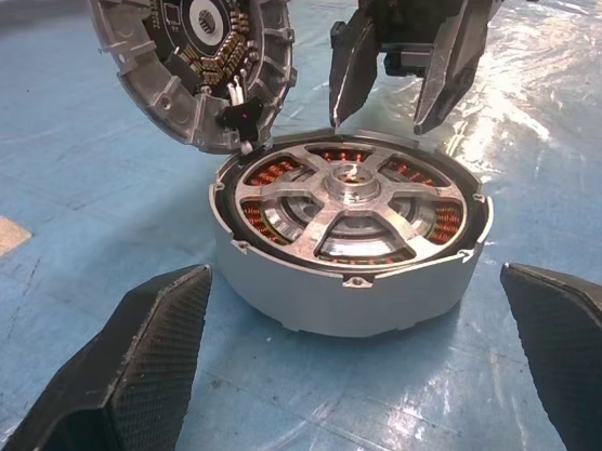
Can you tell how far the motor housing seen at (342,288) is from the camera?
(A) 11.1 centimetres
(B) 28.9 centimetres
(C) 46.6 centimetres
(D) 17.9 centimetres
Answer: A
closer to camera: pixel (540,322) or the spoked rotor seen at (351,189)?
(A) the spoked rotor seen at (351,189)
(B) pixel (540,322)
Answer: B
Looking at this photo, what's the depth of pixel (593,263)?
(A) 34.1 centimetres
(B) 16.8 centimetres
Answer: B
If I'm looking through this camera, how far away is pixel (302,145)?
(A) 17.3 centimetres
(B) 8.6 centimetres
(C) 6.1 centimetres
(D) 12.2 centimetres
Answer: A
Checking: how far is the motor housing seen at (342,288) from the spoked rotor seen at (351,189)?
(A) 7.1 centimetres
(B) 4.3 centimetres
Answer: B
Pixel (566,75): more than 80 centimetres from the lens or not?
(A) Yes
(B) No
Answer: B
